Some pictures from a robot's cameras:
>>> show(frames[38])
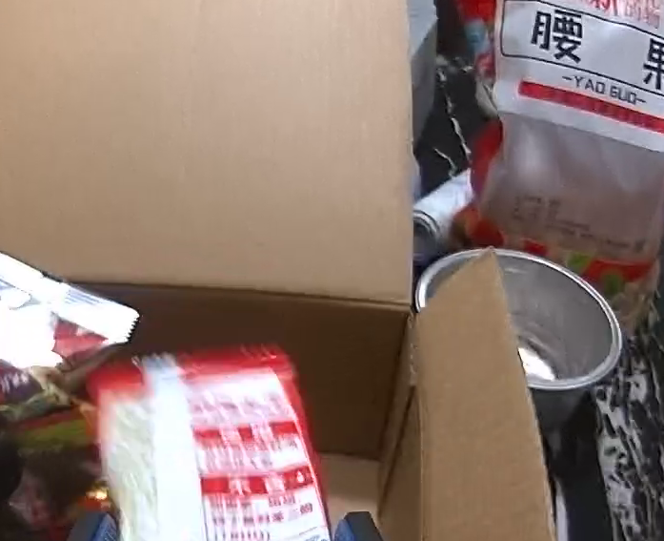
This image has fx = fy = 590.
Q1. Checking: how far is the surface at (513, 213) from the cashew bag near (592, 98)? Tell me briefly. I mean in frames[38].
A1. Straight line: 8 cm.

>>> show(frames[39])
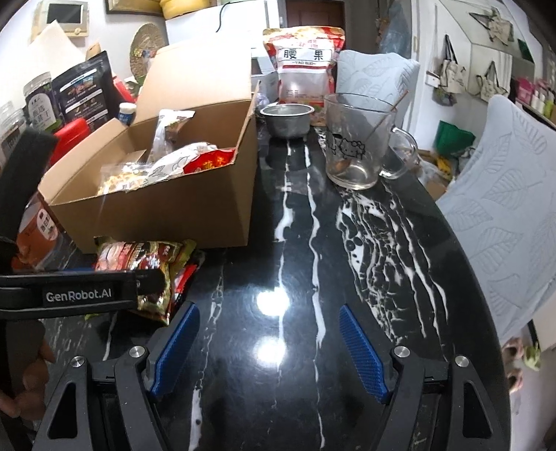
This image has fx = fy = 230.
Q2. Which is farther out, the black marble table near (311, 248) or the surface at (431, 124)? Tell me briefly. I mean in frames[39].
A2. The surface at (431, 124) is the farther one.

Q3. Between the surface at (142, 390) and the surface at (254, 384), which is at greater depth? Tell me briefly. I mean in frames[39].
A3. Farther: the surface at (254, 384)

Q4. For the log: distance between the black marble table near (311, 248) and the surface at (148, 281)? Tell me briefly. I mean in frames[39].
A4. About 14 cm, straight-line.

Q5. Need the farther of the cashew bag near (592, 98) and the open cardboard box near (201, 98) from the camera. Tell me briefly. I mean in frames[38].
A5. The cashew bag is more distant.

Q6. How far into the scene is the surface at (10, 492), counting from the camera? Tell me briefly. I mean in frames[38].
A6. That's 14 cm.

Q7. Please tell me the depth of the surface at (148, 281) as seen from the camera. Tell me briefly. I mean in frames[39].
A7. Close to 14 cm.

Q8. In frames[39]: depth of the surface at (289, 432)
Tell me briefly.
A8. Close to 10 cm.

